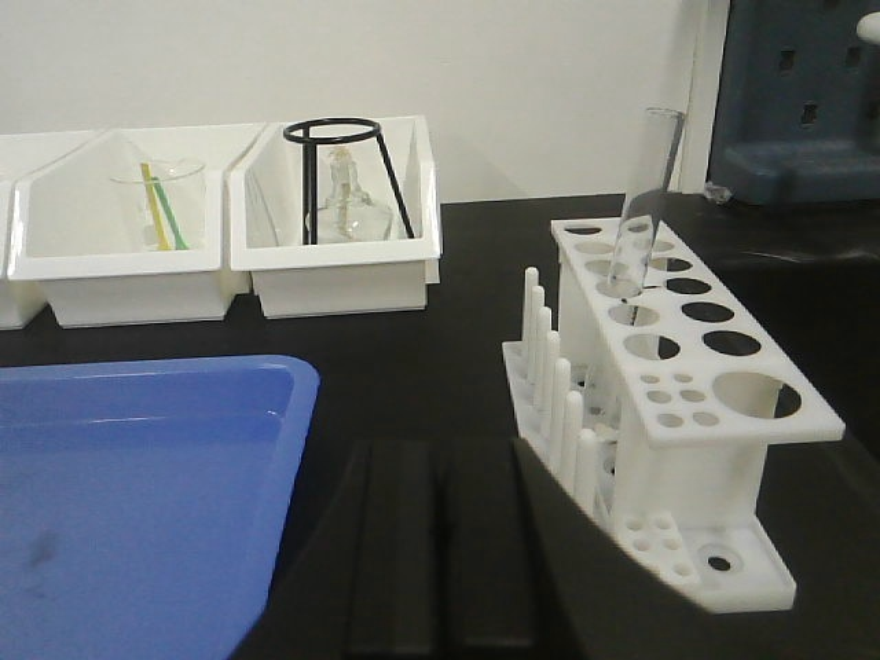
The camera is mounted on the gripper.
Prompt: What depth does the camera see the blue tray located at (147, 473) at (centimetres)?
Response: Maybe 38cm.

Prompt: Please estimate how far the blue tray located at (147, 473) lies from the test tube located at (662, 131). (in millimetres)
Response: About 317mm apart.

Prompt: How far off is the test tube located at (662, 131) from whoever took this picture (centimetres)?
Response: It's about 28cm away.

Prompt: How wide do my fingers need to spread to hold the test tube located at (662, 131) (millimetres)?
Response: roughly 17mm

